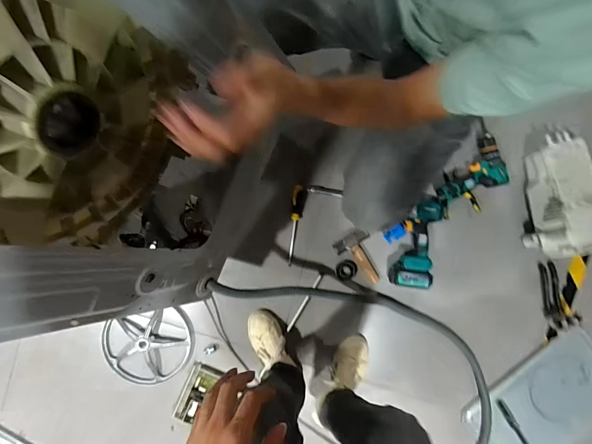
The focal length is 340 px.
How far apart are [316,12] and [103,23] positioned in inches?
17.01

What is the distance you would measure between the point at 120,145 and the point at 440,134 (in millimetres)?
563

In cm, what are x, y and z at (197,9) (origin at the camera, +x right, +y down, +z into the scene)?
(-13.5, -29.2, 46.1)

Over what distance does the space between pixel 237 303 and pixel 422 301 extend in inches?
23.03

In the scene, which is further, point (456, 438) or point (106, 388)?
point (106, 388)

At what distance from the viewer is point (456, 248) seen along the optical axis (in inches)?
41.66

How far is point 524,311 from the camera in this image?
1.030m

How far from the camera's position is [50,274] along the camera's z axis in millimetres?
431

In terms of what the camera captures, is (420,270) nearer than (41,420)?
Yes

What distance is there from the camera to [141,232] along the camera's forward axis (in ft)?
3.032

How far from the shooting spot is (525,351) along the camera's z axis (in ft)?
3.401

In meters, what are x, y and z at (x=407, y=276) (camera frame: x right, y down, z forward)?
(0.317, 0.154, 0.951)

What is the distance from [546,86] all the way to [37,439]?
1567 millimetres

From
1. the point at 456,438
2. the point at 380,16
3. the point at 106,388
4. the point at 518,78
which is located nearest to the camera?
the point at 518,78

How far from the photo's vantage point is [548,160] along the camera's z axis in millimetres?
911

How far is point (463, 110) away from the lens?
46.4 centimetres

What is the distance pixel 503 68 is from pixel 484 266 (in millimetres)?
818

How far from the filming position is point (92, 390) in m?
1.153

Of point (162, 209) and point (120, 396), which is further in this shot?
point (120, 396)

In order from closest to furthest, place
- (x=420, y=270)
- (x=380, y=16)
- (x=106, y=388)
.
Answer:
(x=380, y=16), (x=420, y=270), (x=106, y=388)

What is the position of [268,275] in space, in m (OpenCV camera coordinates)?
(-0.083, 0.165, 1.032)

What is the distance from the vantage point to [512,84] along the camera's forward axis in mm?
385

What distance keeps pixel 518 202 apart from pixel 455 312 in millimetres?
389
